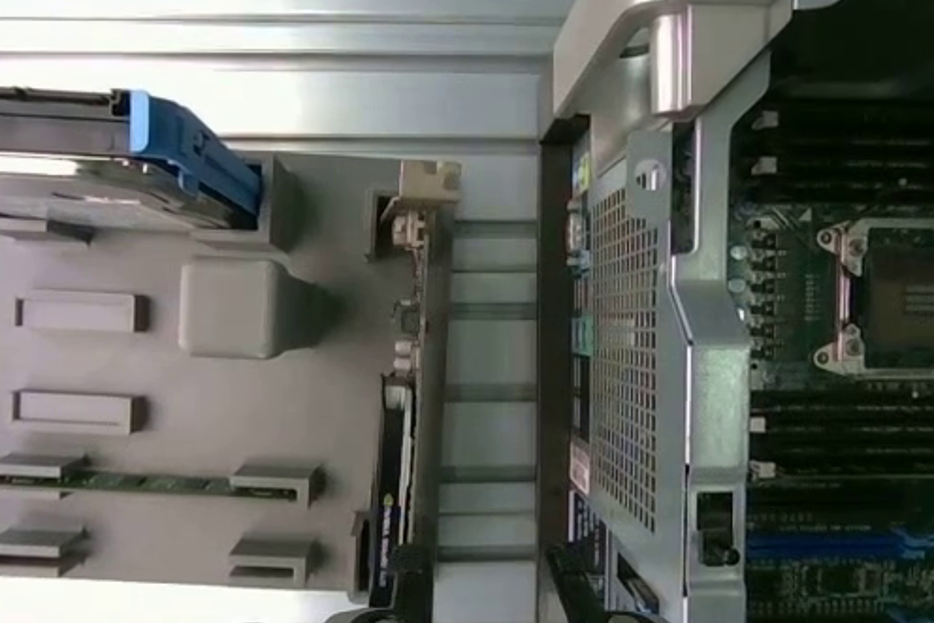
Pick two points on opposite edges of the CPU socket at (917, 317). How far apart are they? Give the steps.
Physical size ≈ 7.4 cm
Edge pixels: (917, 221), (917, 379)
Size in the image = 379 - 221 = 158 px
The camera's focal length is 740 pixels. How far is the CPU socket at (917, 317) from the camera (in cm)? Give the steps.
Depth = focal length · physical size / size in the image = 740 · 7.4 / 158 = 34.7 cm
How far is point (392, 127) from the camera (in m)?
0.354
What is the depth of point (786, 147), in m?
0.336
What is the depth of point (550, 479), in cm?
34.6
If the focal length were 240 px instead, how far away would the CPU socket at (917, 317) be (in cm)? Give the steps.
Depth = focal length · physical size / size in the image = 240 · 7.4 / 158 = 11.2 cm
